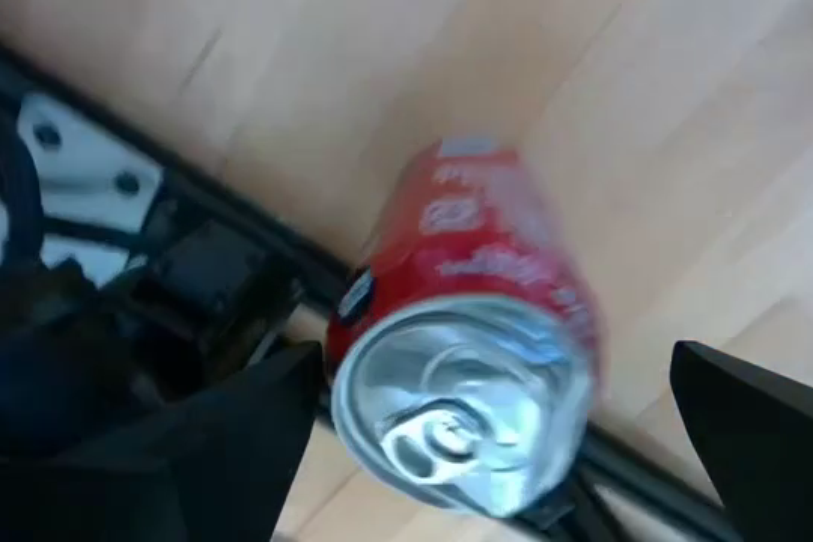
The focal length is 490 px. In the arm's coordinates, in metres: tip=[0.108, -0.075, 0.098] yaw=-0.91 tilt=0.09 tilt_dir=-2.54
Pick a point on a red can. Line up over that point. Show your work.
Red can: pixel (471, 375)
Spot straight below the gripper: (492, 360)
Gap right in the image ≈ -0.005 m
Gap up in the image ≈ 0.009 m (measured in the arm's xy plane; from this camera angle, the point appears below the landing spot)
Image right, in the arm's axes = (cos(yaw), sin(yaw)) = (cos(-0.91), sin(-0.91)) = (0.614, -0.790)
Image up, in the arm's axes = (-sin(yaw), cos(yaw)) = (0.790, 0.614)
Move = gap right × image right + gap up × image up = -0.005 × (0.614, -0.790) + 0.009 × (0.790, 0.614) = (0.004, 0.009) m
Goal = tip + move = (0.108, -0.075) + (0.004, 0.009) = (0.112, -0.066) m
Length of the move = √(0.004² + 0.009²) = 0.010 m
Lined up already (within 0.02 m)? 0.010 < 0.02, so yes
